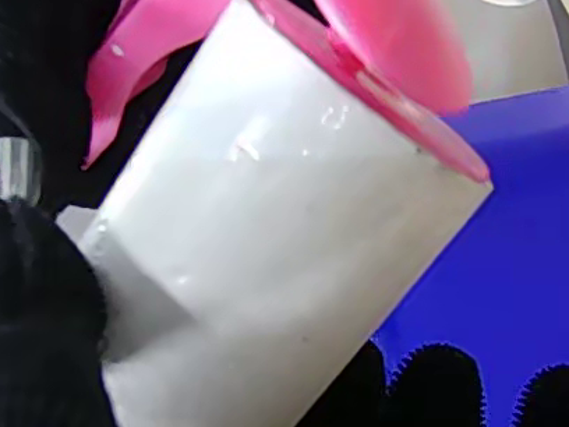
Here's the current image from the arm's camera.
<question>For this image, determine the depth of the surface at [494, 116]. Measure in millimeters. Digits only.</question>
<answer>450</answer>
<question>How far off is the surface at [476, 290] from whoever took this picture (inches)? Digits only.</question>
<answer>15</answer>
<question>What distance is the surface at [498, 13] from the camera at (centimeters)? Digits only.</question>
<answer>84</answer>
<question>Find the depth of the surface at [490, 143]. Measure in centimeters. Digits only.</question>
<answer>39</answer>
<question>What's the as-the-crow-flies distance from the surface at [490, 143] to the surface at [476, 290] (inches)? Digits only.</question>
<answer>3</answer>
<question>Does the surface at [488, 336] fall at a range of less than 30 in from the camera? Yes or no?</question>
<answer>Yes.</answer>
